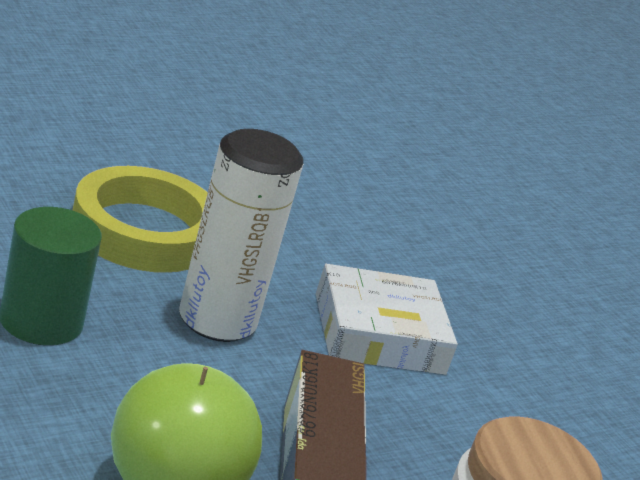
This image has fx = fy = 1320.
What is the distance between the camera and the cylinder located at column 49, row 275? 78.5 centimeters
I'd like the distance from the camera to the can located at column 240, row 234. 81.8 centimeters
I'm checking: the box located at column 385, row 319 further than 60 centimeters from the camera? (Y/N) Y
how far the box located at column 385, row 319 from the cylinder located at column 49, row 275 23.0 centimeters
